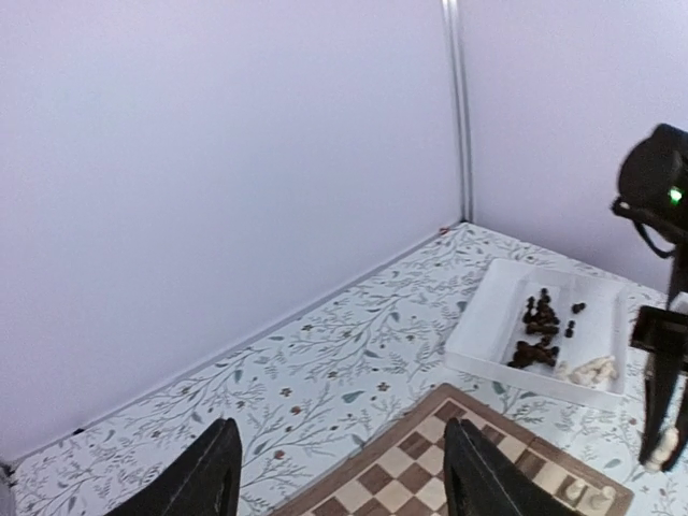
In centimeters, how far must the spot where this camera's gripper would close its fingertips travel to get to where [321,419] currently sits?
40.1

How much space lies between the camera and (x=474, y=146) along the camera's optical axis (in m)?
0.831

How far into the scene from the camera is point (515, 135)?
2.382 ft

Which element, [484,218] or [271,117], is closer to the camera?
[271,117]

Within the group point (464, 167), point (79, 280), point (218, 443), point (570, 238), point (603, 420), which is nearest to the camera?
point (218, 443)

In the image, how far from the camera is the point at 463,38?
0.712 metres

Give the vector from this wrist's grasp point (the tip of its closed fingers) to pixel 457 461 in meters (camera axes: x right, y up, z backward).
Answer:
(0.030, -0.002, 0.012)

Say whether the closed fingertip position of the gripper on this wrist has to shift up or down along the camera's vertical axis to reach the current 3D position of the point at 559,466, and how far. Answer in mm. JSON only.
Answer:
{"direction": "down", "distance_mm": 179}

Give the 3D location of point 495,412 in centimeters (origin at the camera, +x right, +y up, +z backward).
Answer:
(18.7, -19.3, -38.9)

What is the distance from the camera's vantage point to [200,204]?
1.714 ft

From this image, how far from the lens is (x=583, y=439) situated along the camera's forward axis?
1.118 ft

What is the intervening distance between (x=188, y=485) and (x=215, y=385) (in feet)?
1.744

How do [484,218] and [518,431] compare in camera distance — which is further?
[484,218]

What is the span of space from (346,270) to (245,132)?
0.341 metres

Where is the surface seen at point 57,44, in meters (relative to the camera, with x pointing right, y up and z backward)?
(-0.367, 0.270, -0.323)

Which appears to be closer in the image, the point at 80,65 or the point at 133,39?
the point at 80,65

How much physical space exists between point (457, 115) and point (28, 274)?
35.69 inches

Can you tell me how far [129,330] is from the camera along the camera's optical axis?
1.646 feet

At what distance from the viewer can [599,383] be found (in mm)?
397

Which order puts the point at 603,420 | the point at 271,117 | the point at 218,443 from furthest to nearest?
the point at 271,117 > the point at 603,420 > the point at 218,443

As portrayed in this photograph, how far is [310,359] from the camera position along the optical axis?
56.3cm

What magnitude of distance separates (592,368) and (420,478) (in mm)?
296

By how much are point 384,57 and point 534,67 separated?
1.027 ft

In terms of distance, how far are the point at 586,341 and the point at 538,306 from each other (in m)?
0.100

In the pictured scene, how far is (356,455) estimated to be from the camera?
377mm

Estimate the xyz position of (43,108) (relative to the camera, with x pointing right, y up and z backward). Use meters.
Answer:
(-0.384, 0.187, -0.340)

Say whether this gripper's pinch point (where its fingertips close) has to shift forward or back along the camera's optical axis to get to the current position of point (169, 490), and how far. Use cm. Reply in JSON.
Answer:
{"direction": "back", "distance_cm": 3.7}
